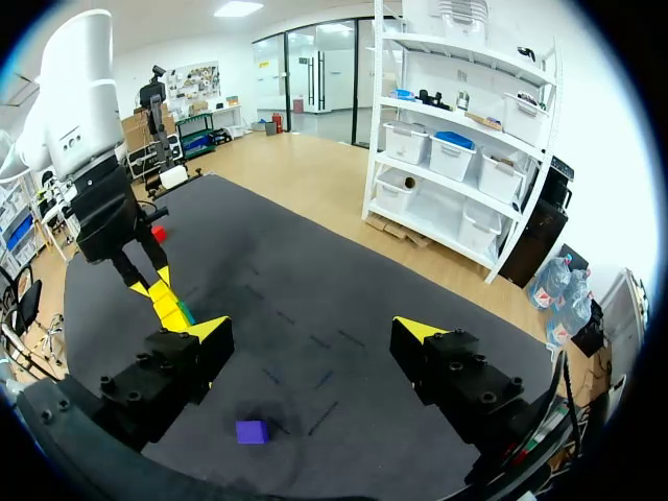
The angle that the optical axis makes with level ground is 43°.
